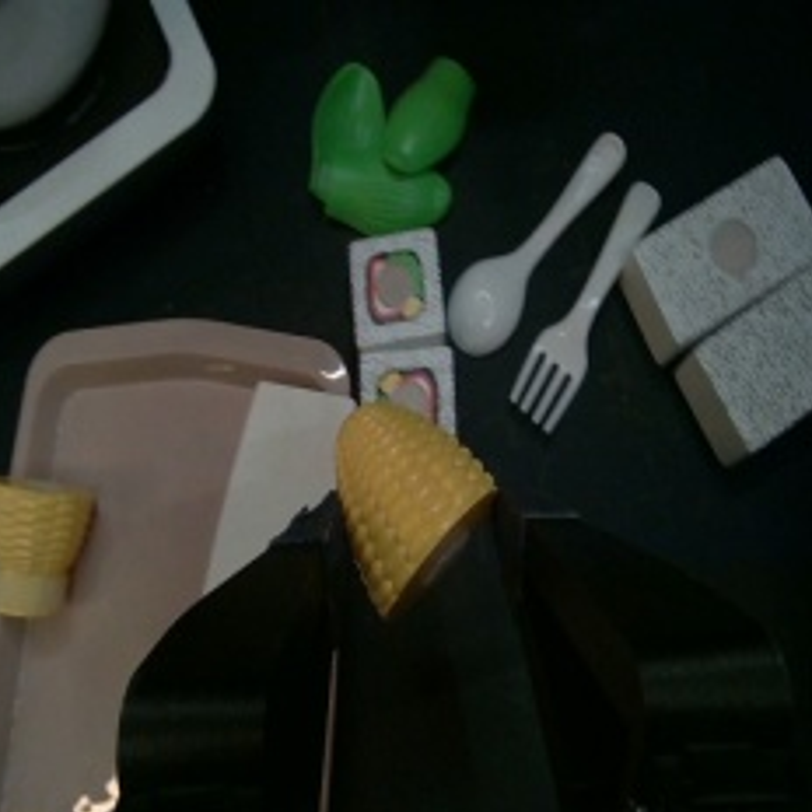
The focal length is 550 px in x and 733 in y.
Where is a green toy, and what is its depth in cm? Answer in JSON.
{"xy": [393, 127], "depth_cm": 24.0}
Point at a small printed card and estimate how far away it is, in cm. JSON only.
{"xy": [400, 323], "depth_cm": 21.8}
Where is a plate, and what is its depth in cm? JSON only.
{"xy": [141, 631], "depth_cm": 22.5}
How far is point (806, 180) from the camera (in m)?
0.234
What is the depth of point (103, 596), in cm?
23.0
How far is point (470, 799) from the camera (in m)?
0.199
